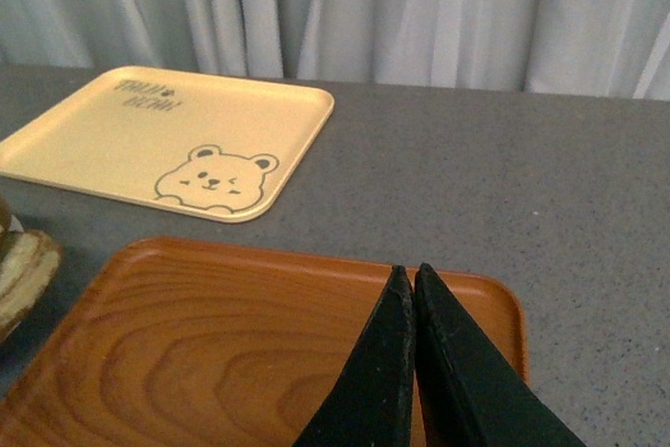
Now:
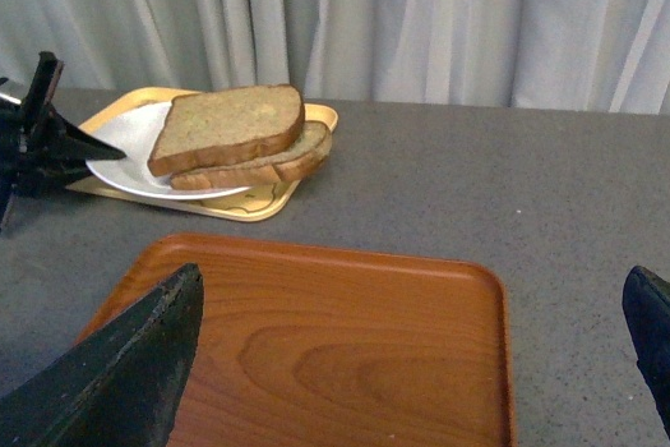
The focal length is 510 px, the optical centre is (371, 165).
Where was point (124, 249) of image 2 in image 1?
[92, 254]
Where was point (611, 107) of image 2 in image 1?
[636, 93]
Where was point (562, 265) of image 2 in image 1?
[585, 277]
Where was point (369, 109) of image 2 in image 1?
[369, 92]
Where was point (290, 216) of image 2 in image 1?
[279, 216]
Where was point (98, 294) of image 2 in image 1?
[60, 308]
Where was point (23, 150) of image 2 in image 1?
moved
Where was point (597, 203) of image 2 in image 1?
[623, 204]
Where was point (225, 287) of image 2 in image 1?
[203, 302]
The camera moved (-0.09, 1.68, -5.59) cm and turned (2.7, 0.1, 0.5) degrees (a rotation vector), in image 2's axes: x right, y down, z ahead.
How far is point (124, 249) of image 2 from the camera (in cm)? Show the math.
Match in image 1: (92, 254)
Lens distortion: small
With the camera's turn undone = (92, 254) rotated by (-2.7, -0.1, -0.5) degrees = (89, 282)
Shift in x = 89 − 124 = -35 px
Pixels from centre = 89 − 371 = -282 px
Depth = (focal length × move right − pixels from centre × move ahead) ÷ shift = (510 × (-0.09) − (-282) × (-5.59)) ÷ (-35) = (-45.9 − 1576.38) ÷ (-35) = -1622.28 ÷ (-35) = 46.4 cm
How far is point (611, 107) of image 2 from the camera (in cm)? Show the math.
Match in image 1: (636, 93)
Lens distortion: small
With the camera's turn undone = (636, 93) rotated by (-2.7, -0.1, -0.5) degrees = (633, 115)
Shift in x = 633 − 611 = 22 px
Pixels from centre = 633 − 371 = 262 px
Depth = (focal length × move right − pixels from centre × move ahead) ÷ shift = (510 × (-0.09) − 262 × (-5.59)) ÷ 22 = (-45.9 − (-1464.58)) ÷ 22 = 1418.68 ÷ 22 = 64.5 cm
